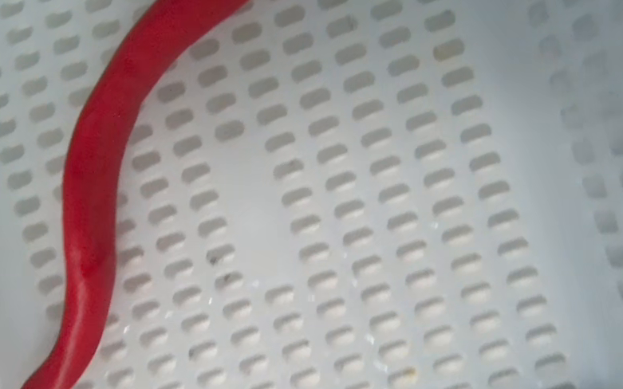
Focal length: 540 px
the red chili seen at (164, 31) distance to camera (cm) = 17.0
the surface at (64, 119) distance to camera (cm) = 19.3
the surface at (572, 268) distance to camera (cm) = 19.0
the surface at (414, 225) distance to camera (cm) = 19.6
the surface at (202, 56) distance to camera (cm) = 19.4
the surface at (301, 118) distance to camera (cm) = 19.4
